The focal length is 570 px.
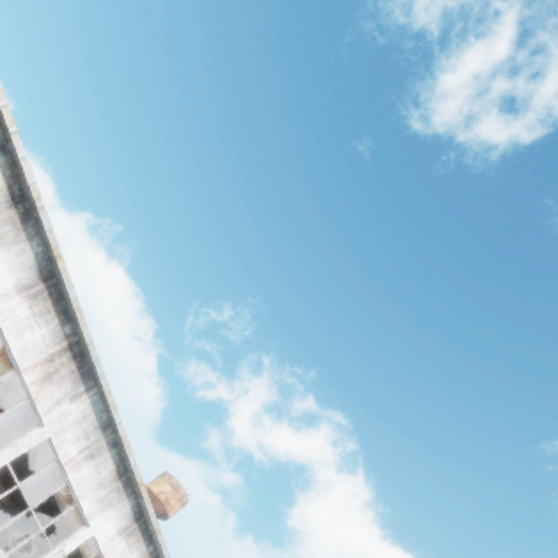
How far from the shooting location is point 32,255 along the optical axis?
13800mm

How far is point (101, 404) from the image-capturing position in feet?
52.4

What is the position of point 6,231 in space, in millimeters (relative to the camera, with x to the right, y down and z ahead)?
(-6681, -1130, 13204)

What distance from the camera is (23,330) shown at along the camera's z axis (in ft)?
45.3

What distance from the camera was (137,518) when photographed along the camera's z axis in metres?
17.7

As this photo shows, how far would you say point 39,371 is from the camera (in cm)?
1428

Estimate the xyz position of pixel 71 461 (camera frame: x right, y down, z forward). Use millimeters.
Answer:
(-6205, 5402, 15394)

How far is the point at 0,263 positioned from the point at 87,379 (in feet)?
13.8

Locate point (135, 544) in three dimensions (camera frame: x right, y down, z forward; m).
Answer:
(-4.99, 9.16, 17.77)

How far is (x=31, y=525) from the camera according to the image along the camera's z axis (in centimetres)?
2808

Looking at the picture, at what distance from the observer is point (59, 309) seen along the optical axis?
14.5 m

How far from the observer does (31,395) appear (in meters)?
14.2

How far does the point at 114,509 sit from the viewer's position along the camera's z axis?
55.3ft

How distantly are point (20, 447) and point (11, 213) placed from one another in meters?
6.22
